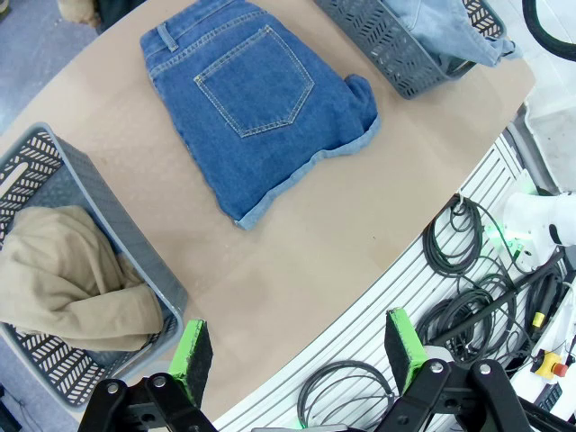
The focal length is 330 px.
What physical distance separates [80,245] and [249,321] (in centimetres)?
25.7

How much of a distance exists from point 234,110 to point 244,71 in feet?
0.185

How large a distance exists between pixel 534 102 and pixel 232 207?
1.890m

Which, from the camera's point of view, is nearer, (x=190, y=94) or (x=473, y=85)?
(x=190, y=94)

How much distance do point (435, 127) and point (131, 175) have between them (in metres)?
0.493

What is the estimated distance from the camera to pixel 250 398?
1.951 ft

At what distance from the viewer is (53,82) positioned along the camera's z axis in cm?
40.5

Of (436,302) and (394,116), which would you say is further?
(436,302)

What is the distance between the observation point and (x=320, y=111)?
0.404 meters

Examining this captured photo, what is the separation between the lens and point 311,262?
1.546 feet

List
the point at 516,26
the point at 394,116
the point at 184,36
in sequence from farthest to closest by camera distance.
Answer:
the point at 516,26
the point at 394,116
the point at 184,36

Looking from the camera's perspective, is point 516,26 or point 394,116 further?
point 516,26

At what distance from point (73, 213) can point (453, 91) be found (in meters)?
0.645

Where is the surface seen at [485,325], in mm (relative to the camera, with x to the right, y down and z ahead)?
(493, 271, 672)

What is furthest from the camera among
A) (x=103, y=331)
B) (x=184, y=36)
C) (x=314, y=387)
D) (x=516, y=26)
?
(x=516, y=26)

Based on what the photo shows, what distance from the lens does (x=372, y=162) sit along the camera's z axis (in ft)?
1.596

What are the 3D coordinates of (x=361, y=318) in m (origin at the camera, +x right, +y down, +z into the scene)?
(0.152, 0.208, 0.634)

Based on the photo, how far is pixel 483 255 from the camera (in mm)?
686

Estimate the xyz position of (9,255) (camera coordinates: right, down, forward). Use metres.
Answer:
(-0.327, 0.046, 0.280)

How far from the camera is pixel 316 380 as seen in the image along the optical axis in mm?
610

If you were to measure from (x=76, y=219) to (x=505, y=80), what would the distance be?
812 millimetres

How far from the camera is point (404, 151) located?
0.496 metres

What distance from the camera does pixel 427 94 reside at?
50.4cm
